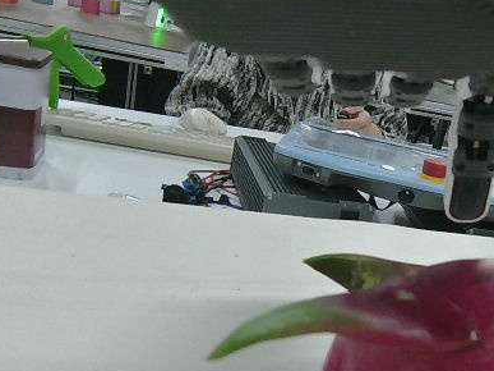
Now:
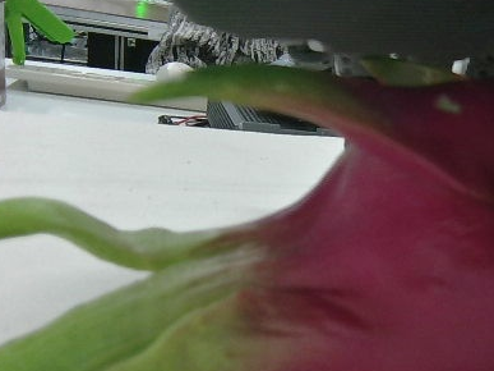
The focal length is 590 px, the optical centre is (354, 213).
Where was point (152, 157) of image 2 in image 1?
[204, 250]
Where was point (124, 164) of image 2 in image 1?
[181, 258]
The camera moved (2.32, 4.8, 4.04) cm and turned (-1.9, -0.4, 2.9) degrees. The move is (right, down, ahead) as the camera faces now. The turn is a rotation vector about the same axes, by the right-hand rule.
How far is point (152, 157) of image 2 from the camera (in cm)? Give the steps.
Same point in image 1: (204, 250)
Lens distortion: small
Without the rotation = (204, 250) rotated by (1.9, 0.4, -2.9) degrees = (210, 238)
Disparity in y = 238 - 157 = 81 px
Pixels from centre = 238 - 213 = 25 px
Depth = (focal length * move down - pixels from centre * move ahead) / disparity = (590 * 4.8 - 25 * 4.04) / 81 = (2832 - 101) / 81 = 2731 / 81 = 33.7 cm
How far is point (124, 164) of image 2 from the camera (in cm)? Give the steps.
Same point in image 1: (181, 258)
Lens distortion: small
Without the rotation = (181, 258) rotated by (1.9, 0.4, -2.9) degrees = (188, 247)
Disparity in y = 247 - 164 = 83 px
Pixels from centre = 247 - 213 = 34 px
Depth = (focal length * move down - pixels from centre * move ahead) / disparity = (590 * 4.8 - 34 * 4.04) / 83 = (2832 - 137.36) / 83 = 2694.64 / 83 = 32.5 cm
